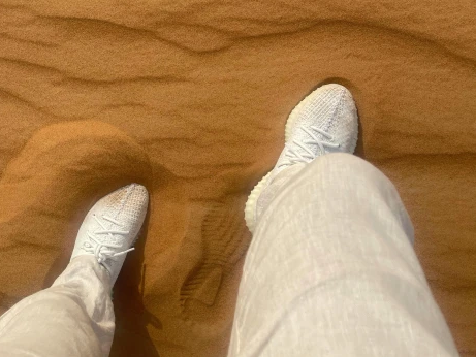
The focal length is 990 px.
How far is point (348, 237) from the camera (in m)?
1.268
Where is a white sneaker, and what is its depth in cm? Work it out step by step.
Position in the image: (313, 134)
Opposite edges: (246, 223), (350, 92)
Apparent size = √((350 - 246)² + (223 - 92)²) = 167 px
True size ≈ 27.7 cm
Depth = focal length · true size / apparent size = 990 · 27.7 / 167 = 164.2 cm
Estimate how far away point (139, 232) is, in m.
1.720
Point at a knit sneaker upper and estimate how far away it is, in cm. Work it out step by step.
Position in the image: (113, 227)
Opposite edges: (96, 258), (138, 184)
Apparent size = √((138 - 96)² + (258 - 184)²) = 85 px
True size ≈ 14.5 cm
Depth = focal length · true size / apparent size = 990 · 14.5 / 85 = 168.9 cm
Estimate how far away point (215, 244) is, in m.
1.692
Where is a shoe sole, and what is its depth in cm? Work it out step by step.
Position in the image: (266, 177)
Opposite edges: (246, 225), (321, 87)
Apparent size = √((321 - 246)² + (225 - 87)²) = 157 px
True size ≈ 25.6 cm
Depth = focal length · true size / apparent size = 990 · 25.6 / 157 = 161.4 cm
